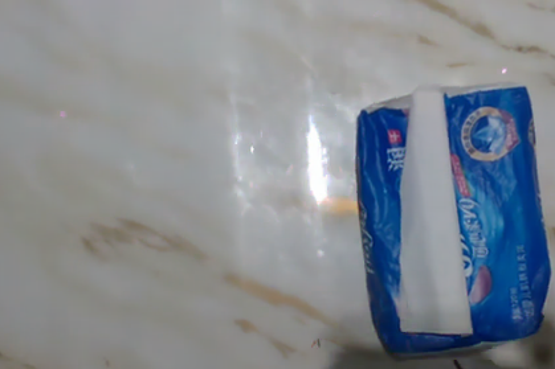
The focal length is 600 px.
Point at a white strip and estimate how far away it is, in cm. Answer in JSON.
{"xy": [432, 304], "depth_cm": 32.9}
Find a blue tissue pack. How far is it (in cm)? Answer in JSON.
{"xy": [492, 159], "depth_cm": 33.6}
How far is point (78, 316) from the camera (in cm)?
36.9
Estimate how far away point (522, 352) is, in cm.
38.0
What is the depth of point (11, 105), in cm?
36.8
